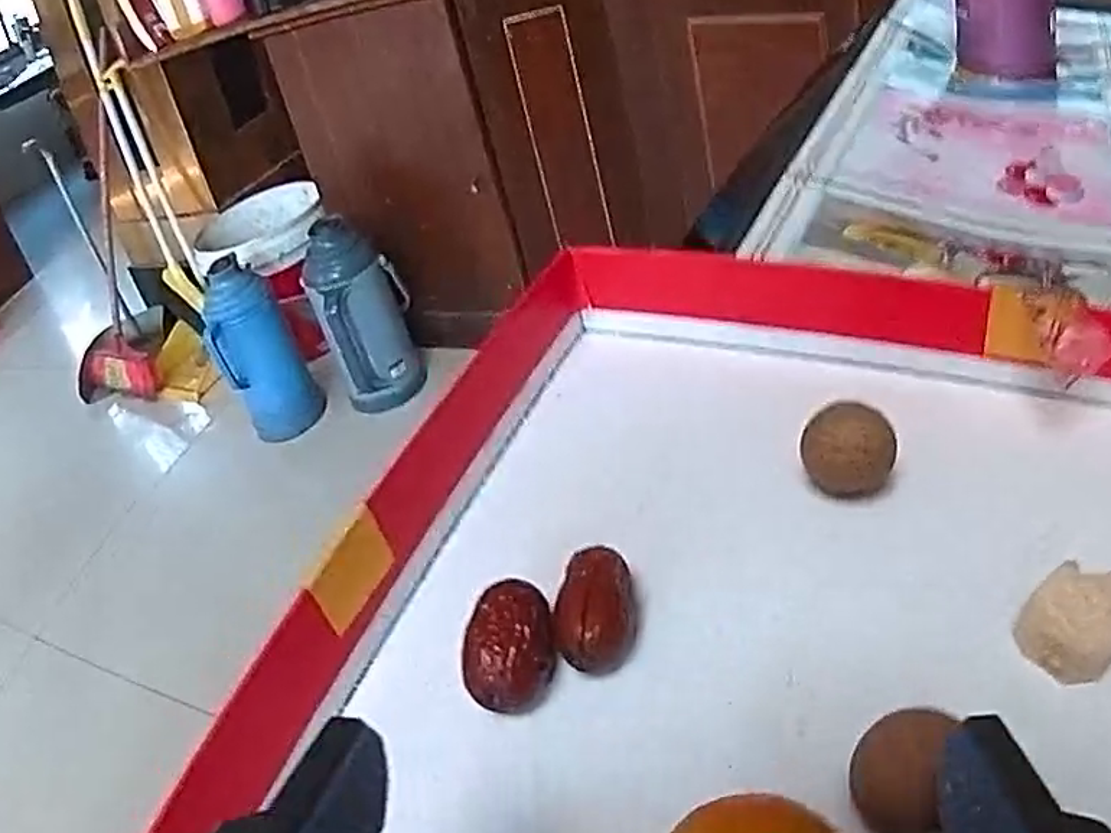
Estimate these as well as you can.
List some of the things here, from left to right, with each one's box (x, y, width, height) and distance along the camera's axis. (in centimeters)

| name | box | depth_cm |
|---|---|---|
| red dustpan | [78, 105, 84, 299] | 182.5 |
| white bucket | [193, 180, 129, 96] | 160.1 |
| blue thermos | [203, 256, 122, 187] | 146.0 |
| blue thermos | [302, 217, 124, 196] | 148.3 |
| dried red date | [462, 580, 94, 135] | 17.2 |
| dried red date | [554, 546, 82, 128] | 17.8 |

